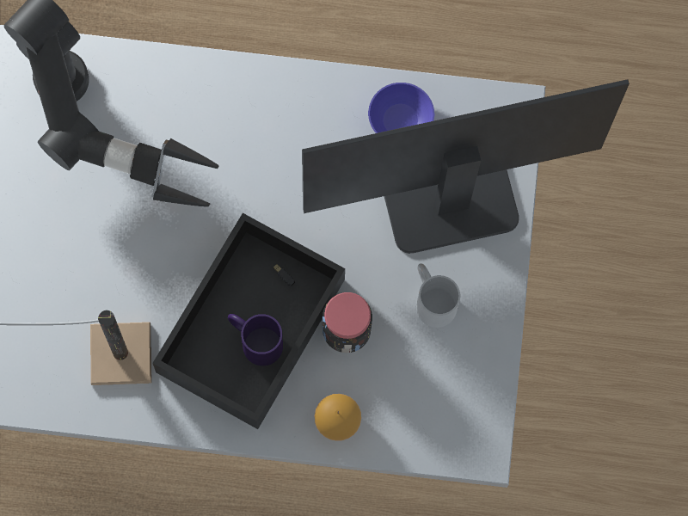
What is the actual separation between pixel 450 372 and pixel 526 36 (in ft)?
4.377

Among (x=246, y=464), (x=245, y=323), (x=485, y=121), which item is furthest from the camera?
(x=246, y=464)

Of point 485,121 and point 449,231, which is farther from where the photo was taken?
point 449,231

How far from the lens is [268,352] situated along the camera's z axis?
133.55 inches

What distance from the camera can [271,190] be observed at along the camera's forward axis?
3.566 metres

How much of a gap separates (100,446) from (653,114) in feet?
4.660

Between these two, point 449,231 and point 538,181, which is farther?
point 538,181

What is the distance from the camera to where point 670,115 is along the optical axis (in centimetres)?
455.6

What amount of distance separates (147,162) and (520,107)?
26.07 inches

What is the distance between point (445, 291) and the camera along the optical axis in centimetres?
351.8

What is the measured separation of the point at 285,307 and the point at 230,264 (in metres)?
0.121

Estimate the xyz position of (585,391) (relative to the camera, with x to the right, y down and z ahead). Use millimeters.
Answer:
(517, 287, 4387)

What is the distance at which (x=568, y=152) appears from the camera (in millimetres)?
3458

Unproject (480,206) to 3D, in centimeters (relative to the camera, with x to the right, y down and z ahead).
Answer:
(23.7, -8.9, 355.3)

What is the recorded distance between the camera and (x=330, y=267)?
345.7cm

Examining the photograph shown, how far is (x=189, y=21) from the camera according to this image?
4.598 metres

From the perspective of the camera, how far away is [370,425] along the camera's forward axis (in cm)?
345.9

